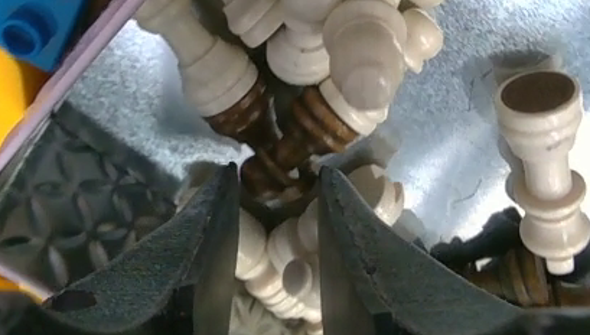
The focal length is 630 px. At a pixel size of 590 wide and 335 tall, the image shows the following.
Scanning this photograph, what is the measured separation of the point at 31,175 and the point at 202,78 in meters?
0.050

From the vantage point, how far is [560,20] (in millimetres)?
134

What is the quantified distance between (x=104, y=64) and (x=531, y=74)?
10.1 centimetres

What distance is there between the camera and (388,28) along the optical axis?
0.108m

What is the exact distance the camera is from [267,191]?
0.499 feet

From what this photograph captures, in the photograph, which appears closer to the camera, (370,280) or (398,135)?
(370,280)

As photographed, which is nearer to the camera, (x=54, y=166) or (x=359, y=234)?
(x=359, y=234)

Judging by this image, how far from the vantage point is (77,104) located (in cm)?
15.9

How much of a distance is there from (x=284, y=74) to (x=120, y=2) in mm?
43

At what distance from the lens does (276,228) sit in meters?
0.169

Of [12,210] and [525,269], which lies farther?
[525,269]

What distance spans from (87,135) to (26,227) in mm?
35

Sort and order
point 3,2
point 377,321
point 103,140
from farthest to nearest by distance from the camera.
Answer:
point 103,140, point 3,2, point 377,321

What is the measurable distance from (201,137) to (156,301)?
9.1cm

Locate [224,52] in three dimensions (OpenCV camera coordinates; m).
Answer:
(-0.015, -0.024, 0.130)

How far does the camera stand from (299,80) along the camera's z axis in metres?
0.128

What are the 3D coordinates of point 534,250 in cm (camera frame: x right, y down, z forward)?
(6.0, 2.0, 15.9)

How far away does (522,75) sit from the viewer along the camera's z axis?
5.58 inches

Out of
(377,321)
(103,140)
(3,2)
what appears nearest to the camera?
(377,321)

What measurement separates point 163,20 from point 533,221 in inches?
3.92

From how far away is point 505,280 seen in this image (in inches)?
6.69

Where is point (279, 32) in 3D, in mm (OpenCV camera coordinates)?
(-3, -27, 125)

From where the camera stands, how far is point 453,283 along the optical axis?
0.085m
